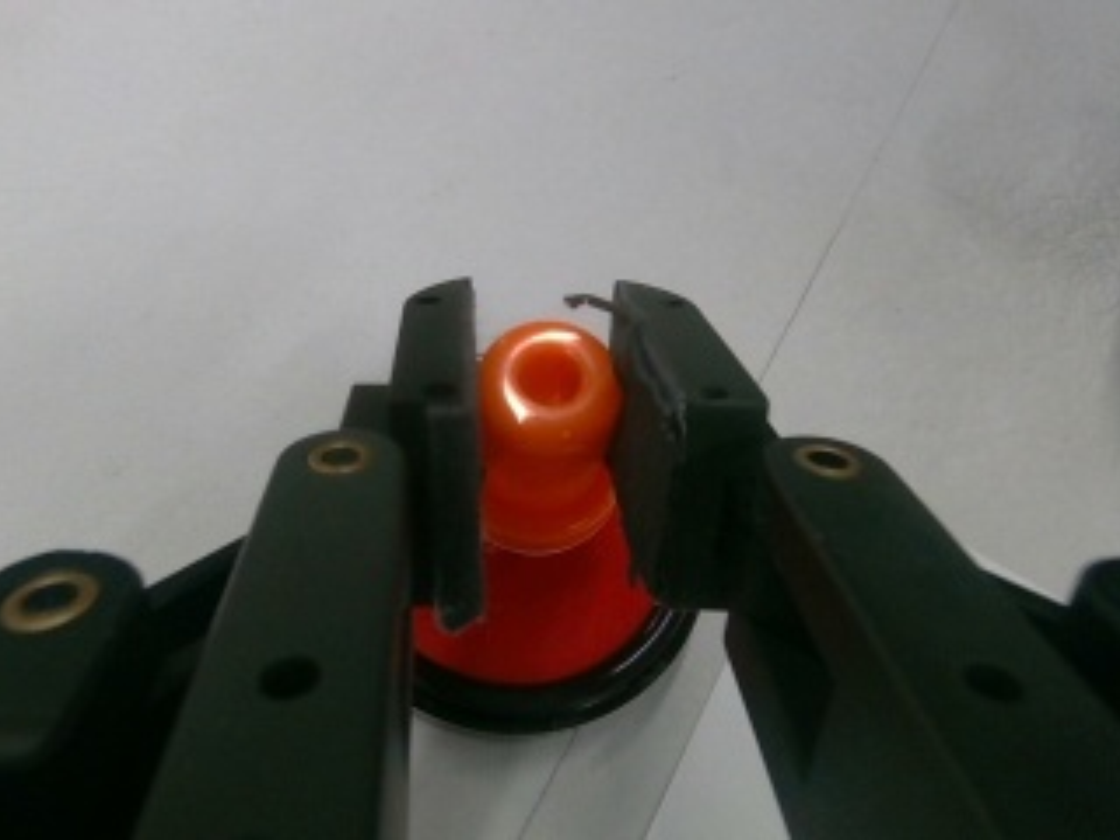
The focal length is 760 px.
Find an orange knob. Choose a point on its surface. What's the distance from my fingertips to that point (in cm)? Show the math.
Where the fingertips would meet: pixel (523, 387), depth: about 10.8 cm
Orange knob: pixel (547, 386), depth: about 10.4 cm
Forward = object depth - fingertip depth = 10.4 - 10.8 = -0.4 cm
Right of the fingertips: about 0.3 cm
Down from the fingertips: about 0.0 cm
Total distance = sqrt(forward^2 + right^2 + down^2) = sqrt((-0.4)^2 + 0.3^2 + 0.0^2) = 0.5 cm
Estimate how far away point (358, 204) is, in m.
0.179
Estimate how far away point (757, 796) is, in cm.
12.2
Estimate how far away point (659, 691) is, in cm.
13.0
